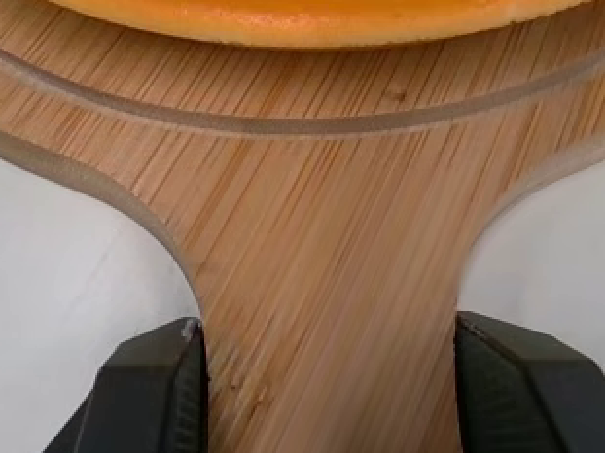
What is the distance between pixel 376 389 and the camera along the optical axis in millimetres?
92

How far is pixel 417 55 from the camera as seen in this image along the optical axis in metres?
0.114

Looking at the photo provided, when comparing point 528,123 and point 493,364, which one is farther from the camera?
point 528,123

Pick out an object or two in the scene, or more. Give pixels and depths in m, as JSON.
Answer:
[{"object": "round wooden peel", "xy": [306, 166], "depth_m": 0.108}]

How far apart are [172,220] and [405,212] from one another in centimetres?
3.2

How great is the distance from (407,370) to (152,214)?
0.041m

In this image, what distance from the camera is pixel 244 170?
108 mm

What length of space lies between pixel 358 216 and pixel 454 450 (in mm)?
33

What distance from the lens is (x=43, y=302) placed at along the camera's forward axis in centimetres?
11.3

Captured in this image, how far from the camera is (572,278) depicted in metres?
0.116

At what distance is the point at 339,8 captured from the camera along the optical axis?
0.323ft

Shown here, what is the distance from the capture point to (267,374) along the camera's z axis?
93 mm

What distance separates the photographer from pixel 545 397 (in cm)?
7.1

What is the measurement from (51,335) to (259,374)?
3.6cm

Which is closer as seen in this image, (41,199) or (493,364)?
(493,364)

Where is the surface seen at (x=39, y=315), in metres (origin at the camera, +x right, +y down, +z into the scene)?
(-0.039, 0.013, 0.111)

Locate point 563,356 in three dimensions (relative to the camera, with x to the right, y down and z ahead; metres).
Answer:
(0.027, 0.013, 0.079)
